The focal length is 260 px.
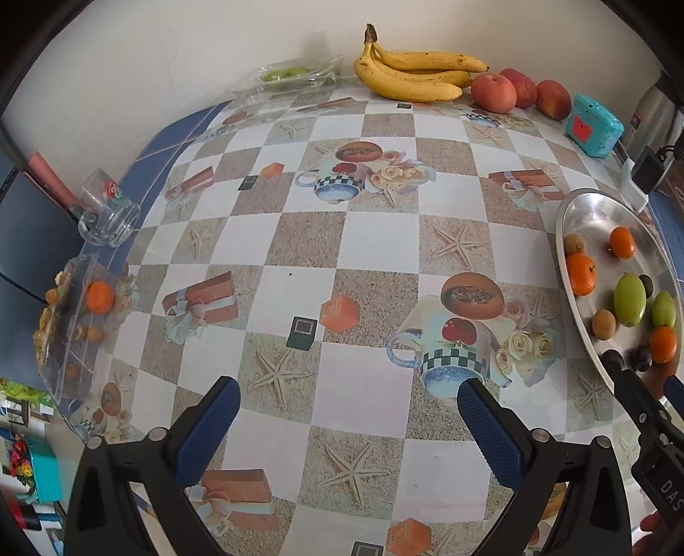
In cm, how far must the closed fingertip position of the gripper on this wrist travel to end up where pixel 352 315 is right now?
6.8

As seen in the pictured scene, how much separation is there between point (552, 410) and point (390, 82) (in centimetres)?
43.5

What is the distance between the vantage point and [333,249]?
0.717ft

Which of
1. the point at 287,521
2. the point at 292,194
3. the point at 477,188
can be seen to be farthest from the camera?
the point at 292,194

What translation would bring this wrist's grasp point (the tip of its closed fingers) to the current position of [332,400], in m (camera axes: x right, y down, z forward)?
(-0.009, 0.033, 0.042)

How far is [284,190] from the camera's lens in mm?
257

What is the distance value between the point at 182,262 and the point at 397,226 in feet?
0.738

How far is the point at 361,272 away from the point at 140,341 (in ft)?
0.802

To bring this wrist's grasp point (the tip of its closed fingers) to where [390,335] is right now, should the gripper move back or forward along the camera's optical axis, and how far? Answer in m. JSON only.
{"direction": "forward", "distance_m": 0.053}

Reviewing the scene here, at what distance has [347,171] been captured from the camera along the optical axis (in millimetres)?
252

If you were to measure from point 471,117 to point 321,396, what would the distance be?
15.09 inches

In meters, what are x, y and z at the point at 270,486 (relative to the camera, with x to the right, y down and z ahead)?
(-0.055, 0.135, 0.151)

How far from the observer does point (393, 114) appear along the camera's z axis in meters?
0.283

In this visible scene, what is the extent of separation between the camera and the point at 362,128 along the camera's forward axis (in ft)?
0.914

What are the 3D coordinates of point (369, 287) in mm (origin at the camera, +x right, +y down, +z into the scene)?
(17, -11, 201)

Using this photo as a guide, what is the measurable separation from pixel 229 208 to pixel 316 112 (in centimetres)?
20.0

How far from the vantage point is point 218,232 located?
251mm

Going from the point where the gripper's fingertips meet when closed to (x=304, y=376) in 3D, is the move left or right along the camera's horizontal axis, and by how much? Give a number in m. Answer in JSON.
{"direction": "left", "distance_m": 0.030}

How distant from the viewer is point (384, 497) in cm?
14.0

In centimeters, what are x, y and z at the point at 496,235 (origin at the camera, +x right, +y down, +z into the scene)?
(13.3, -5.9, 20.1)

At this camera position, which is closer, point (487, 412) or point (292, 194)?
point (487, 412)

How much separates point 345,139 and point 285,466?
1.107 ft

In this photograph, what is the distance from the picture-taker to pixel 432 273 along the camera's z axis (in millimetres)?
197

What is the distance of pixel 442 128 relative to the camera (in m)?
0.261

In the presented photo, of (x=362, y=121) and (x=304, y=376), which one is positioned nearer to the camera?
(x=304, y=376)

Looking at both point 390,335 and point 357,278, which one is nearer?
point 390,335

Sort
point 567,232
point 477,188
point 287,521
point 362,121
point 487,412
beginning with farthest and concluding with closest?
point 362,121 → point 477,188 → point 567,232 → point 287,521 → point 487,412
